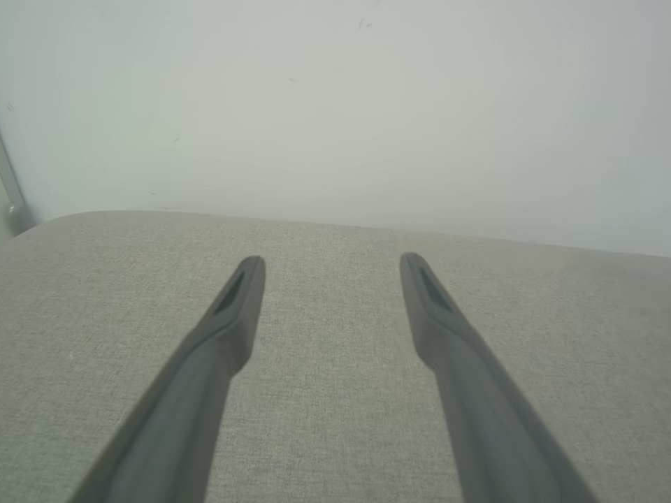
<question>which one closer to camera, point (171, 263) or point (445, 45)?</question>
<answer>point (171, 263)</answer>
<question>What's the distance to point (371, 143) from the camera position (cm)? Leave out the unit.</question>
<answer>60.4</answer>
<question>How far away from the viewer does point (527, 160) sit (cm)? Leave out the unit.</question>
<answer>60.7</answer>
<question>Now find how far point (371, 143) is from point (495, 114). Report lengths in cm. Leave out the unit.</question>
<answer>21.6</answer>
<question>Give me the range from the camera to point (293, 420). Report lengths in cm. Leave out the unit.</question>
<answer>22.2</answer>
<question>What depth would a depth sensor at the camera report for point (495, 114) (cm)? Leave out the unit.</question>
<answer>56.6</answer>
